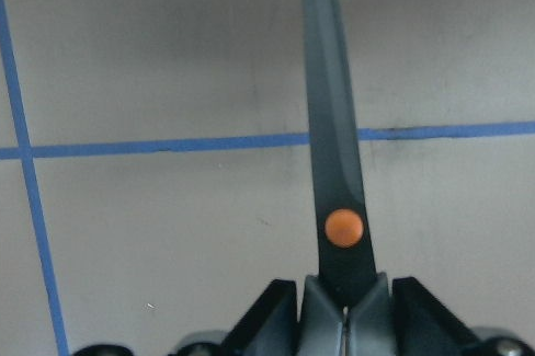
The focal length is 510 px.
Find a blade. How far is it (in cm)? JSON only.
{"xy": [346, 270], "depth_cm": 14.5}
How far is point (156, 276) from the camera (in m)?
0.430
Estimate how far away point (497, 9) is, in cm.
37.7
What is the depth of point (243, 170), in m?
0.408
